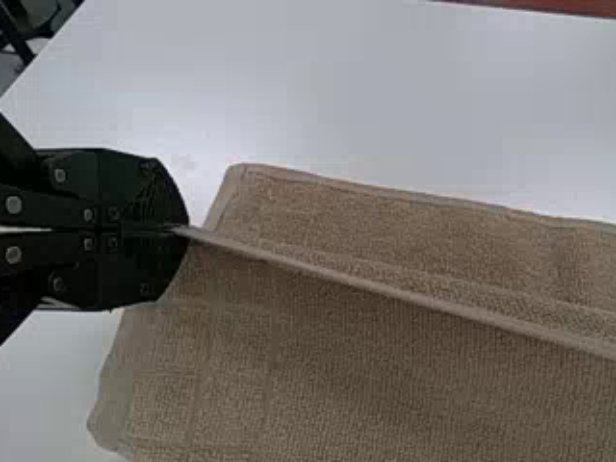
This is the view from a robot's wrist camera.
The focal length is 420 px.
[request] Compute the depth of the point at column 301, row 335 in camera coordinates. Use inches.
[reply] 8.4 inches.
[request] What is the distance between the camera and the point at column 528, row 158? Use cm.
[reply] 28.6 centimetres.
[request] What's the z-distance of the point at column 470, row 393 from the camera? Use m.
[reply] 0.192 metres.
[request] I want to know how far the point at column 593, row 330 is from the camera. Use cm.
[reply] 19.8 centimetres.
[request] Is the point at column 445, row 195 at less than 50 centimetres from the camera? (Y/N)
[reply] Y.
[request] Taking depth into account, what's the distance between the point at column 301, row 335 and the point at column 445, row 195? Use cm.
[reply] 13.5 centimetres.
